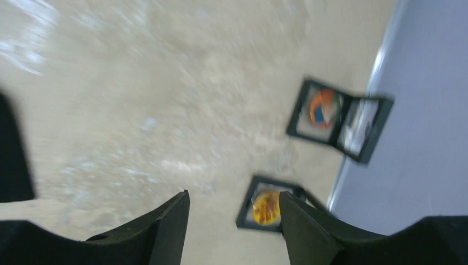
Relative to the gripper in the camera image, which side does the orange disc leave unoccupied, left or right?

Left.

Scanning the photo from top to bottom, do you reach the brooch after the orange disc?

Yes.

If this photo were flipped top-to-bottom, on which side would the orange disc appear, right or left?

Right.

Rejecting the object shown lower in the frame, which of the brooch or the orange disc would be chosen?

The orange disc.

